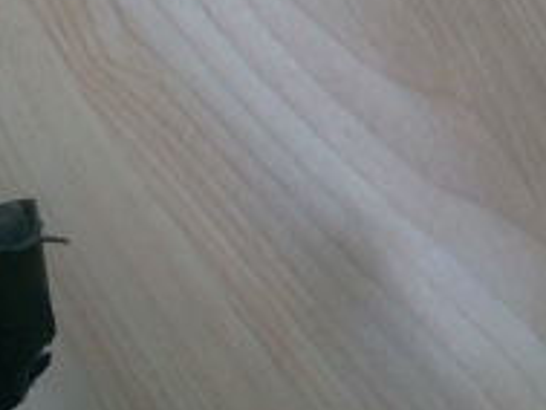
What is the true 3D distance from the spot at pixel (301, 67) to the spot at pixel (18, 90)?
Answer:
around 7.3 centimeters
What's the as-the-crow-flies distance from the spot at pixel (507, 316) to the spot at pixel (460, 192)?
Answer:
around 3.7 centimeters
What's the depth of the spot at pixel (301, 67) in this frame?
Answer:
around 16.9 centimeters
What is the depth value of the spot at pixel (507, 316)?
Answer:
around 17.4 centimeters
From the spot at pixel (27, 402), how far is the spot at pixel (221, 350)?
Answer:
around 4.8 centimeters
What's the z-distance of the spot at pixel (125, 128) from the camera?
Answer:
around 16.2 centimeters
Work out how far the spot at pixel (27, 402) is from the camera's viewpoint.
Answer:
around 15.8 centimeters
